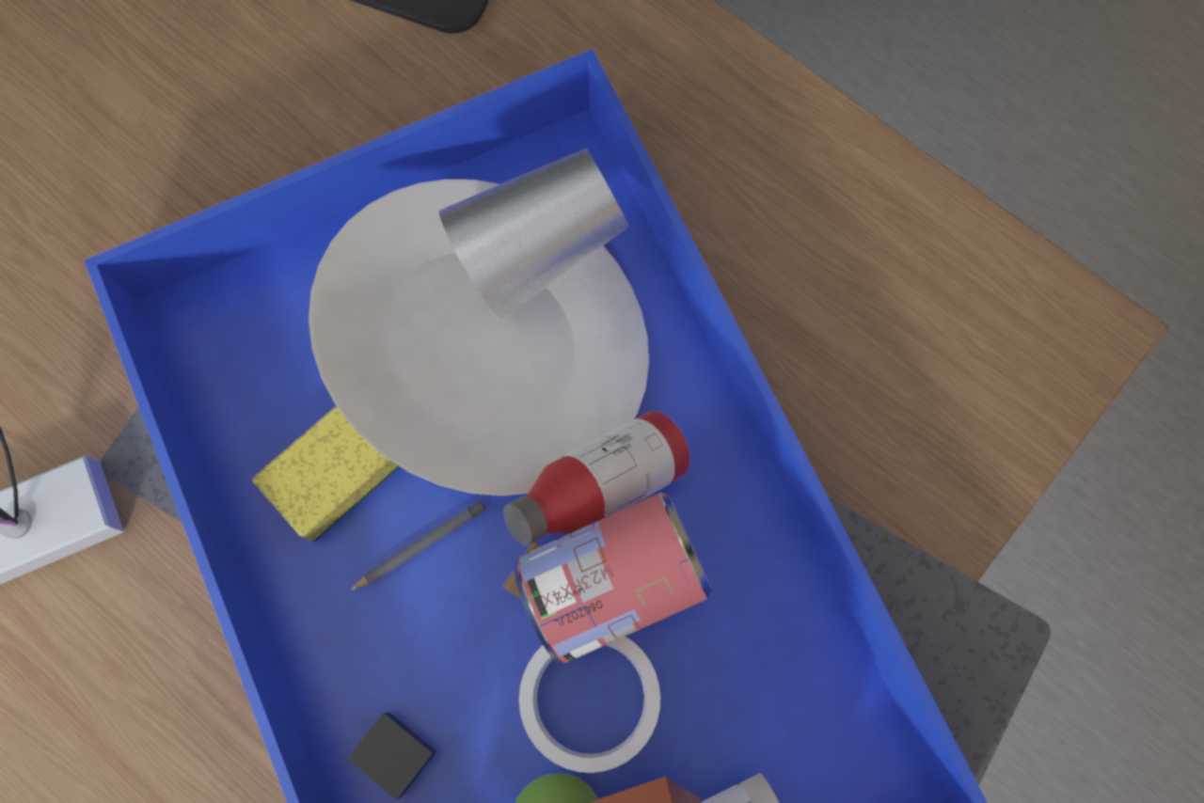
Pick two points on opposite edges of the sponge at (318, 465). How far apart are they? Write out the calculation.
Physical span ≈ 6.2 cm
Opposite edges: (296, 440), (354, 506)
Span in the image = √((354 − 296)² + (506 − 440)²) = 88 px
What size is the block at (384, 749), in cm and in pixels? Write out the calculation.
Physical span ≈ 4.5 cm
Opposite edges: (366, 734), (417, 776)
Span in the image = √((417 − 366)² + (776 − 734)²) = 66 px
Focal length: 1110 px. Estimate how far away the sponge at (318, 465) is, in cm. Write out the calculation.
Depth = focal length × physical span / span in the image = 1110 × 6.2 / 88 = 78.2 cm
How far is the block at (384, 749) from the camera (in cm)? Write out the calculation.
Depth = focal length × physical span / span in the image = 1110 × 4.5 / 66 = 75.7 cm
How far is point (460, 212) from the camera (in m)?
0.763
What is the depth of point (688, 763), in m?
0.773
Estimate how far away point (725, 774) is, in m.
0.771
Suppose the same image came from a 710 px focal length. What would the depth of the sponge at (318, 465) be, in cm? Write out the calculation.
Depth = focal length × physical span / span in the image = 710 × 6.2 / 88 = 50.0 cm
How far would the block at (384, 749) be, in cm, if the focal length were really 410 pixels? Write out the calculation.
Depth = focal length × physical span / span in the image = 410 × 4.5 / 66 = 28.0 cm
